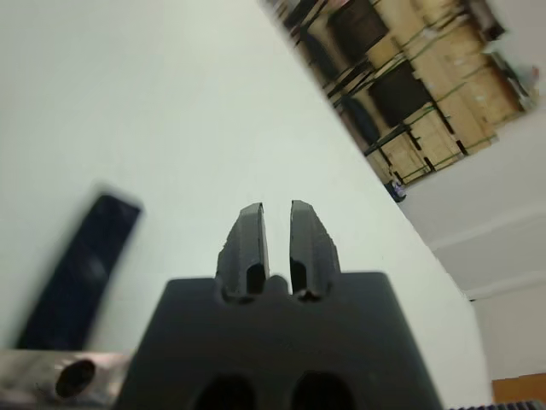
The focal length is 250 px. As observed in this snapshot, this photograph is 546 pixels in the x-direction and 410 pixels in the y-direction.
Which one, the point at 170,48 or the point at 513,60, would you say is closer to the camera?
the point at 170,48

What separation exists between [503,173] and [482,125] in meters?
0.466

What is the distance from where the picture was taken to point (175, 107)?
0.235 meters

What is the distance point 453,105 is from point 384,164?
73.7cm

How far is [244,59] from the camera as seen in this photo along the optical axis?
1.223 feet

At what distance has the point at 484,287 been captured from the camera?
2.498 m

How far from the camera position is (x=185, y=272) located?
0.172m

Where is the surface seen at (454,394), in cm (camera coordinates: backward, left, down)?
(-35.0, -24.3, 24.7)

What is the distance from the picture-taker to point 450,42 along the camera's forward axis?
2093 millimetres

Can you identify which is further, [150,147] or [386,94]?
[386,94]

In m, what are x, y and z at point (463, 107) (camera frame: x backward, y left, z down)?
(-2.187, -1.582, -0.975)

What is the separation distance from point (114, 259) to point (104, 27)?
0.692 ft

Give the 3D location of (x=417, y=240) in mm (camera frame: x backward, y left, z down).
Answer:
(-567, -304, 48)

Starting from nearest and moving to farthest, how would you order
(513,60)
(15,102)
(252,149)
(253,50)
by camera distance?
(15,102) → (252,149) → (253,50) → (513,60)

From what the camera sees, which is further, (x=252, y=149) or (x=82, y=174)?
(x=252, y=149)

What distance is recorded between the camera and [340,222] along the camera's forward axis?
366 mm

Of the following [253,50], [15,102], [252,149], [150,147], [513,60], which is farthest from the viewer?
[513,60]

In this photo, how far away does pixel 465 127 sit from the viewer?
2.227 meters

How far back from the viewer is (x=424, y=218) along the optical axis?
257.7 cm

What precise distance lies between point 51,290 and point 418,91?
2.686 meters

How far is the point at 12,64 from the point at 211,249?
171 millimetres

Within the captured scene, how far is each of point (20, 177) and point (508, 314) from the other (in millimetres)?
3044

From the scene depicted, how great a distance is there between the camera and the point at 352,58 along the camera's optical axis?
218.7cm
